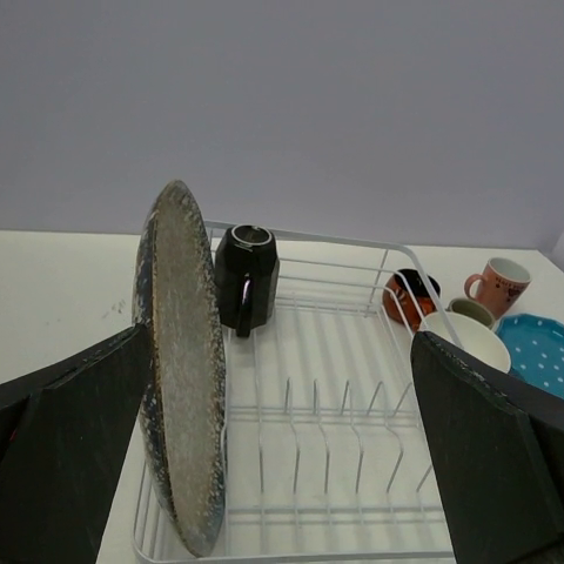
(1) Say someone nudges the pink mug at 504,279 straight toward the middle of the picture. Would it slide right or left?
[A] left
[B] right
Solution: A
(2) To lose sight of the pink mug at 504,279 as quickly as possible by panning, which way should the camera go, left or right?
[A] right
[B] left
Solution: B
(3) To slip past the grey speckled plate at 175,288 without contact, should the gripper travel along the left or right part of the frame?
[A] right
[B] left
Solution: A
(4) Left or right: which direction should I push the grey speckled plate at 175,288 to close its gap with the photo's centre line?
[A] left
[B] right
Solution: B
